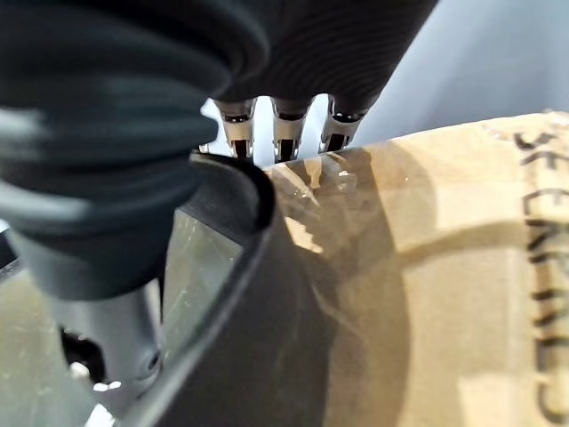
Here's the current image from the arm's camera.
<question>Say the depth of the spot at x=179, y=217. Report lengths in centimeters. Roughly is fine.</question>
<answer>12 cm</answer>
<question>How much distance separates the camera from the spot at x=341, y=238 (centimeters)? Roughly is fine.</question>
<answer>10 cm</answer>
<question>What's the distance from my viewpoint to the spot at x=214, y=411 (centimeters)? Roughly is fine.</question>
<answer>6 cm</answer>
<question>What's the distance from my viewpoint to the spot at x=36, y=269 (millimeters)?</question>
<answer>49 mm</answer>
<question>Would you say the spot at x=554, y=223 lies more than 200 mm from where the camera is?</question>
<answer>No</answer>
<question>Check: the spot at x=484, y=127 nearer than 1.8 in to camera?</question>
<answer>No</answer>
